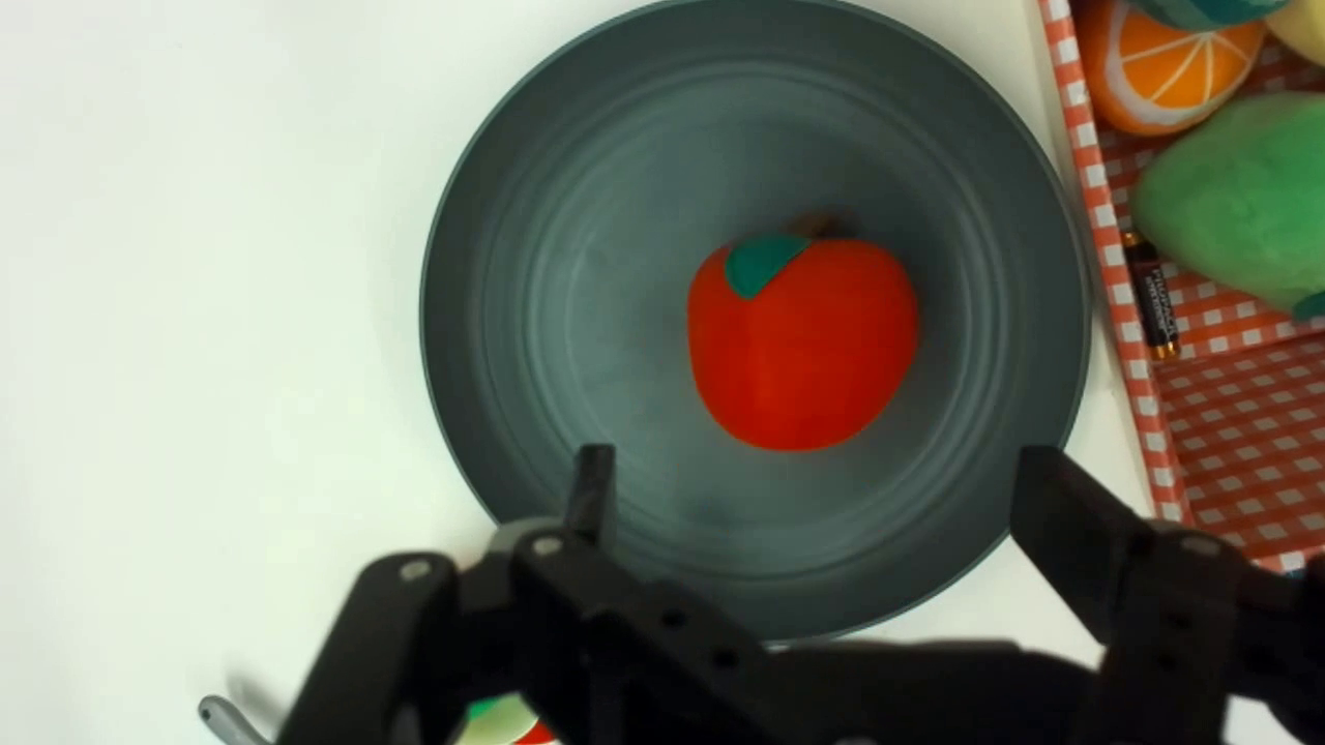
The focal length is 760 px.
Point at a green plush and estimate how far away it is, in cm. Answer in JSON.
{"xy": [1233, 197], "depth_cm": 22.9}
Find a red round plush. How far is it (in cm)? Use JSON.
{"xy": [798, 351], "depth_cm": 24.4}
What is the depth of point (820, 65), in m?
0.28
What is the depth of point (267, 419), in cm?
37.4
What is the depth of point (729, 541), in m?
0.34
